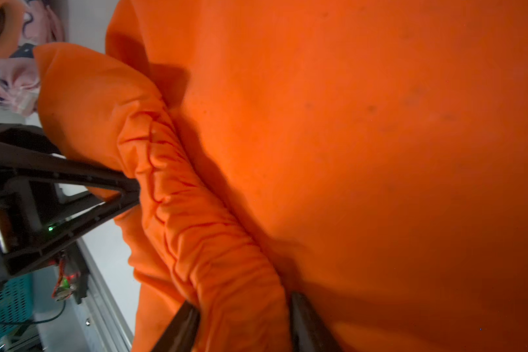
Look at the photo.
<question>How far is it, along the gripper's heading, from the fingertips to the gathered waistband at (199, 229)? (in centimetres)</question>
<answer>1.4 centimetres along the approach axis.</answer>
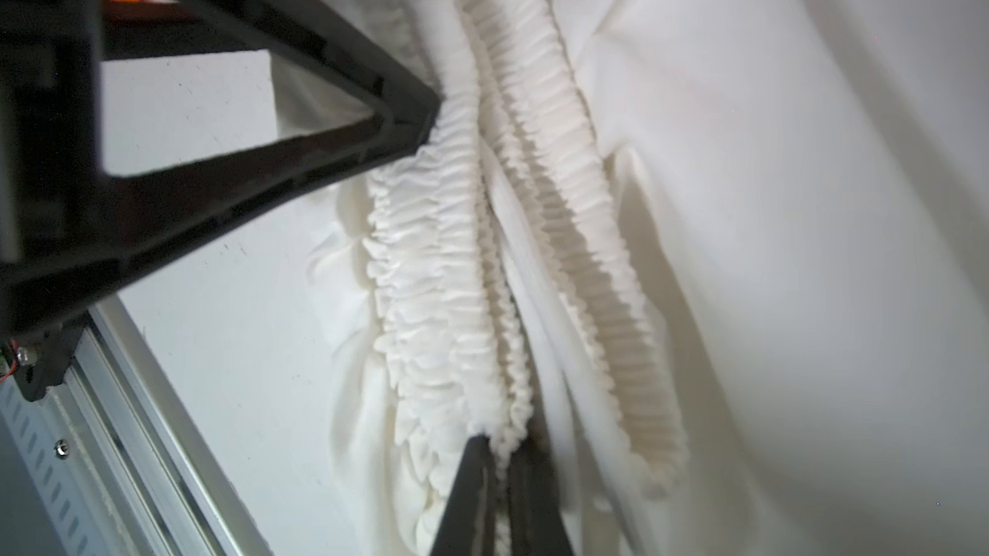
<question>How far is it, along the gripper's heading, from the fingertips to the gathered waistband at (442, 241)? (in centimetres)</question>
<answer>2.5 centimetres along the approach axis.</answer>
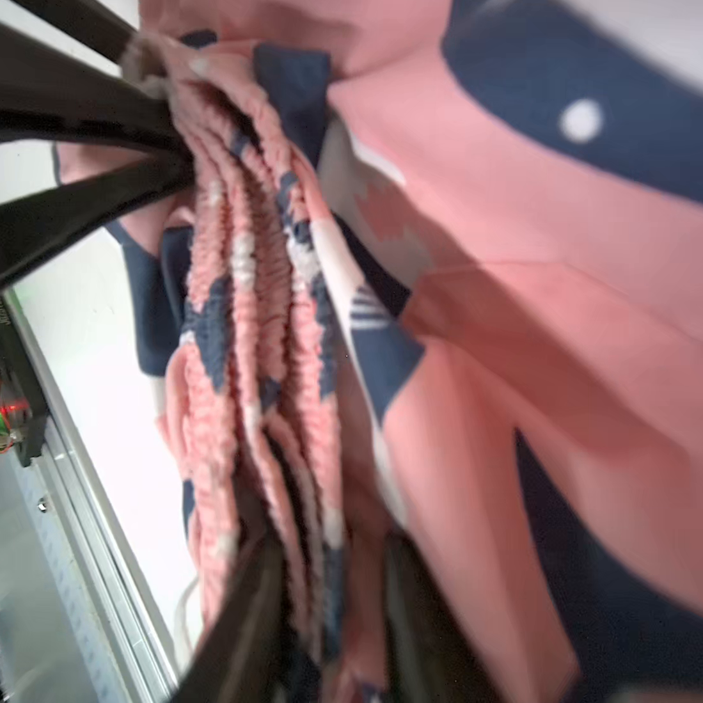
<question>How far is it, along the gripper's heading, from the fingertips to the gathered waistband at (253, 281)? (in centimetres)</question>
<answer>2.0 centimetres along the approach axis.</answer>
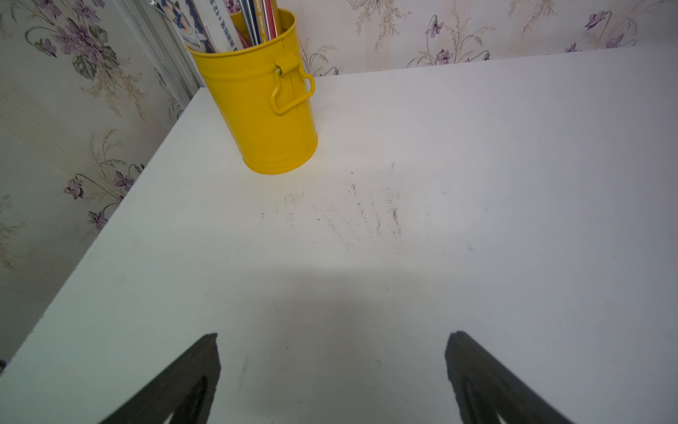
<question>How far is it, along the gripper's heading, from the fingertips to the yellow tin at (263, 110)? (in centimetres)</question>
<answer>16.2 centimetres along the approach axis.</answer>
